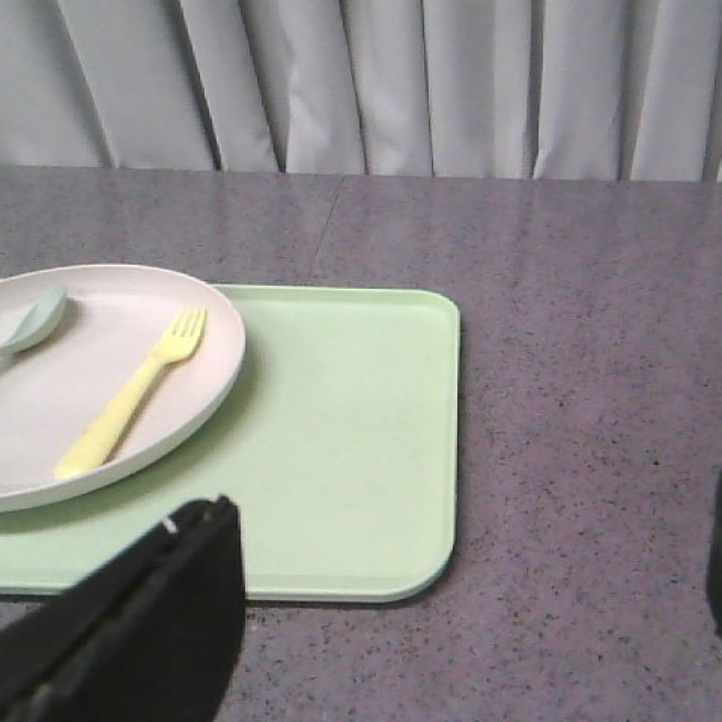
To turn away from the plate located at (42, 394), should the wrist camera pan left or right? right
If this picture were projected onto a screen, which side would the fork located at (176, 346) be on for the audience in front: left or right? left
